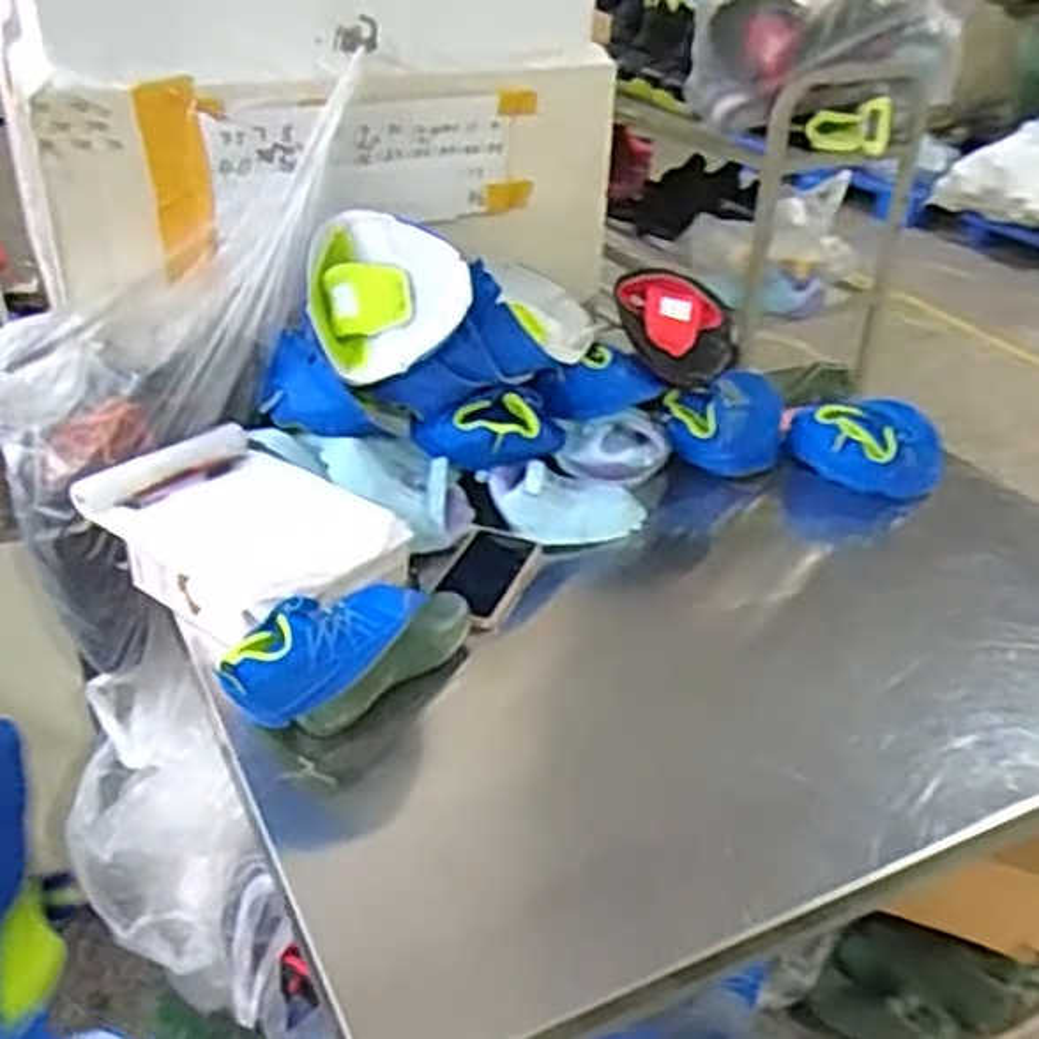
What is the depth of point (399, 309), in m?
1.137
